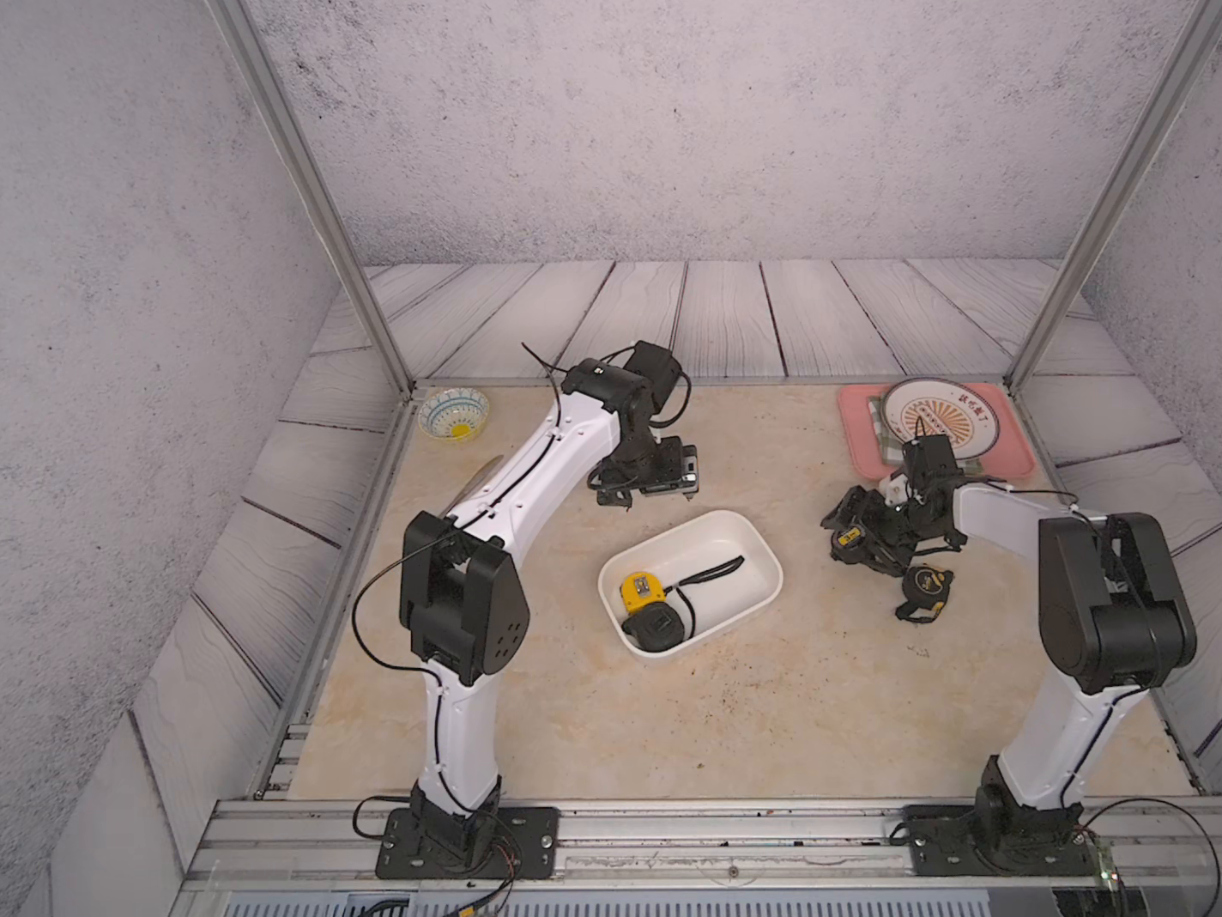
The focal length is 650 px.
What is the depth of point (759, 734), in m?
0.831
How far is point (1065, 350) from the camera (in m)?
1.149
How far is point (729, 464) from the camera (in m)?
1.118
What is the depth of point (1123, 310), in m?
0.987
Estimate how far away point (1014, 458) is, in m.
1.115
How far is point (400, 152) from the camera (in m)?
0.944
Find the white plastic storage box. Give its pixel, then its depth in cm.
(719, 567), 97.8 cm
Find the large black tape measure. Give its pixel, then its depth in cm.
(660, 628), 87.7 cm
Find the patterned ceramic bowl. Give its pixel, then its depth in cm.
(446, 414), 116.3 cm
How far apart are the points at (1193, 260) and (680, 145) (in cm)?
70.6
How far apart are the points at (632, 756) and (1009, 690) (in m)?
0.506
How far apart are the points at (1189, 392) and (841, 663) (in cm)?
58.8
